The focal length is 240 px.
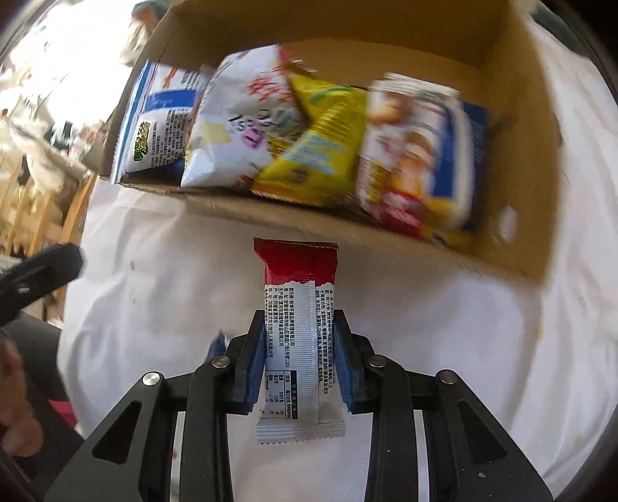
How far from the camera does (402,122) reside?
117 millimetres

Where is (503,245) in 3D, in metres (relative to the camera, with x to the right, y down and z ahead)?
(0.103, -0.006, 0.087)

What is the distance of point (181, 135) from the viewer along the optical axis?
14.1 cm

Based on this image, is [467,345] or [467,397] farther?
[467,345]

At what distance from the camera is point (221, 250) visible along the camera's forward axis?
0.668ft

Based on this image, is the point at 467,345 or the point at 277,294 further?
the point at 467,345

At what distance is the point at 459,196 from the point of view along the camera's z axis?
0.12 meters

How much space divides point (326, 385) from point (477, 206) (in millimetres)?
137

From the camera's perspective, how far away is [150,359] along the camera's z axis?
19.0 cm

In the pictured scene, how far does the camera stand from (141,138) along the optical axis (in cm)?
13.5

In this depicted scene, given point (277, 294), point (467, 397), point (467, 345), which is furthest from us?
point (467, 345)

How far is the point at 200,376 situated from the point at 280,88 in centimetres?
15.7

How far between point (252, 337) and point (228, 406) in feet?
0.11

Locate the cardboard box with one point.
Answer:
[533,162]

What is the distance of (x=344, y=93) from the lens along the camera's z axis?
0.397 feet

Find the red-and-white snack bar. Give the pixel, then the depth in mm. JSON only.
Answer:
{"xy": [299, 340], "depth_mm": 104}

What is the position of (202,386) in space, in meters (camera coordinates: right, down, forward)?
(-0.031, 0.042, 0.064)

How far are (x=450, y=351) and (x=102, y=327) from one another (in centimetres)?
34.7

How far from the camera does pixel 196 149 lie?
0.12 metres
